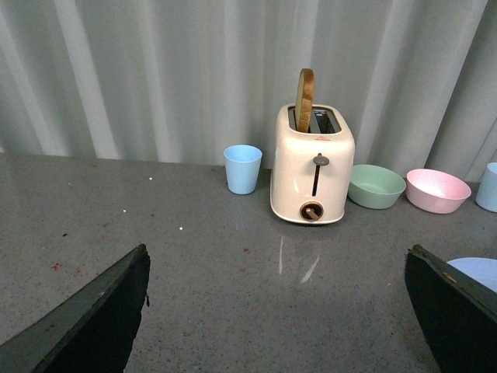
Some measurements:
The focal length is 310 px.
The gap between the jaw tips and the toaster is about 0.399 m.
